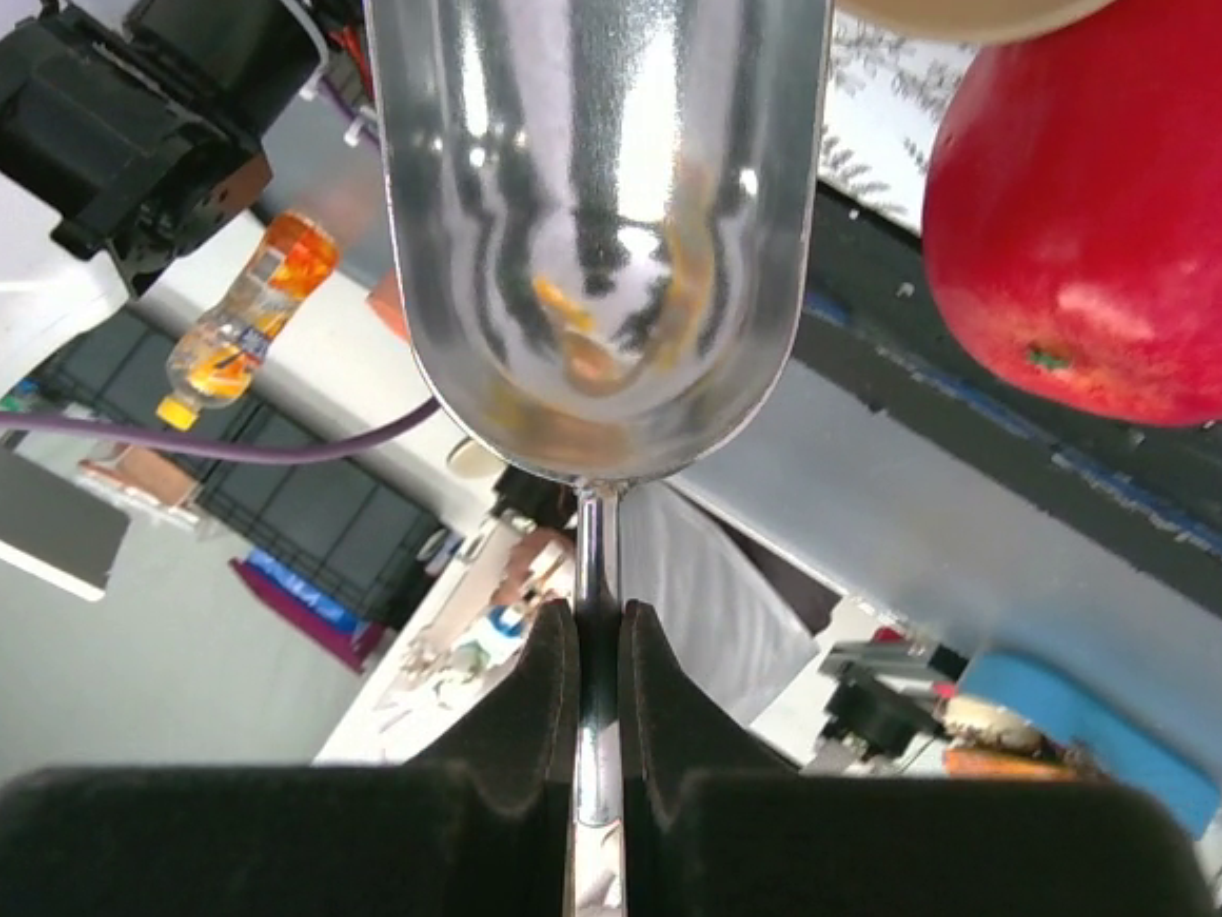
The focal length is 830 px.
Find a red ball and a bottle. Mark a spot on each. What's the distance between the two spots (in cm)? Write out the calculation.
Red ball: at (1119, 209), depth ≈ 11.6 cm
Bottle: at (255, 315), depth ≈ 73.6 cm
Offset in the image plane ≈ 41.4 cm
Depth offset = 73.6 - 11.6 = 62.0 cm
Total distance = sqrt(offset in the image plane^2 + depth offset^2) = sqrt(41.4^2 + 62.0^2) = 74.6 cm
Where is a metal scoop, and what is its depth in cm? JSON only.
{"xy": [593, 230], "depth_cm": 10.4}
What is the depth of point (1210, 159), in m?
0.109
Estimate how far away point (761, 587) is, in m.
1.088
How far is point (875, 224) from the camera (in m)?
0.263
